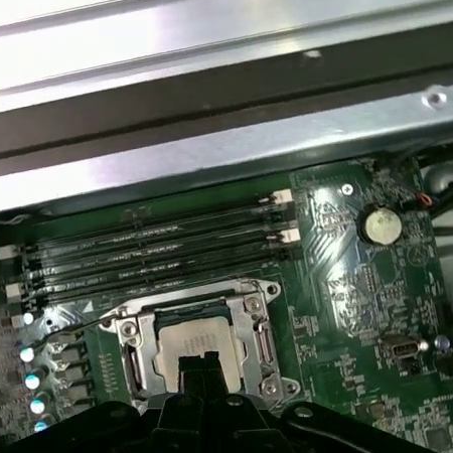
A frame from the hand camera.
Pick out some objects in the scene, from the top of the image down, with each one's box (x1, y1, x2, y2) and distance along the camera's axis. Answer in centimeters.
- metal CPU socket: [101, 279, 300, 409], 21.7 cm
- cylindrical capacitor: [433, 334, 451, 350], 22.0 cm
- cylindrical capacitor: [19, 346, 35, 362], 21.5 cm
- cylindrical capacitor: [24, 366, 47, 390], 21.5 cm
- cylindrical capacitor: [30, 392, 51, 415], 21.5 cm
- cylindrical capacitor: [34, 414, 56, 433], 22.1 cm

